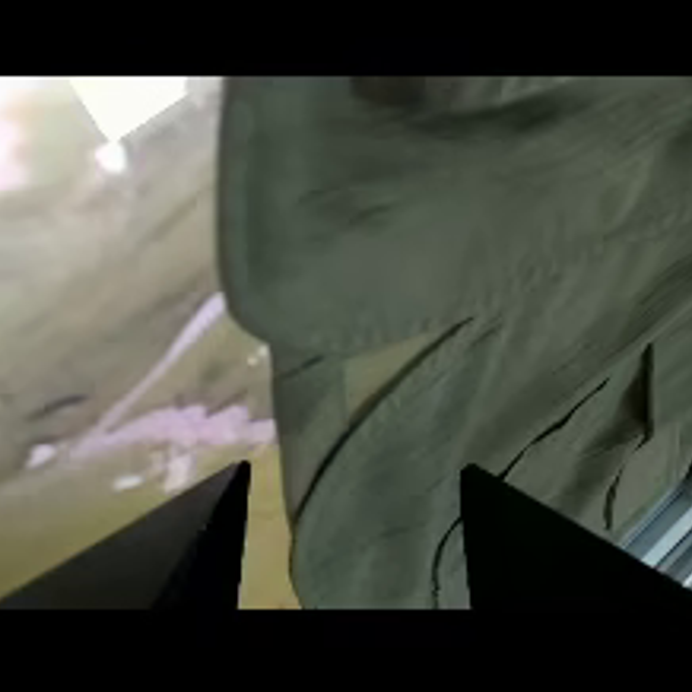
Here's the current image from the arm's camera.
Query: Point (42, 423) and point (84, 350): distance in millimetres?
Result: ~16 mm.
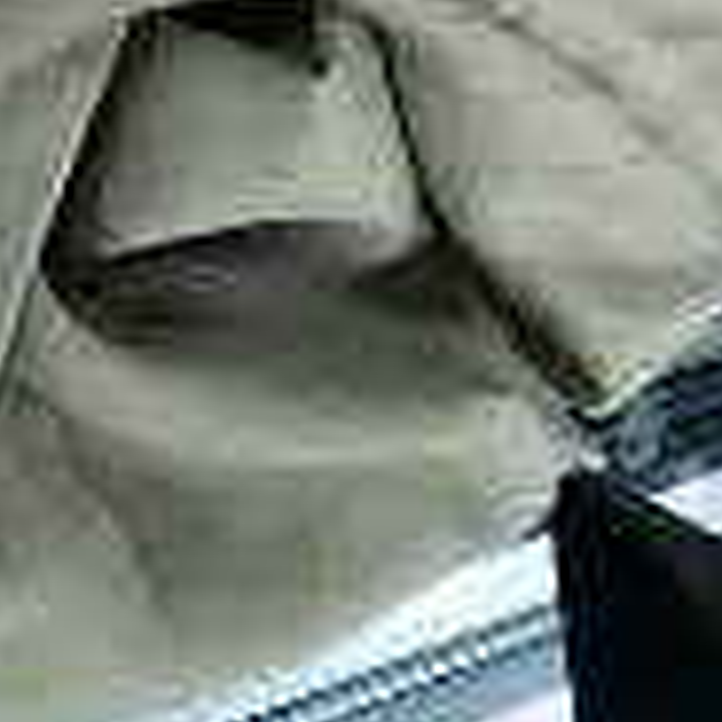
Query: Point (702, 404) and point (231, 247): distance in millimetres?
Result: ~149 mm.
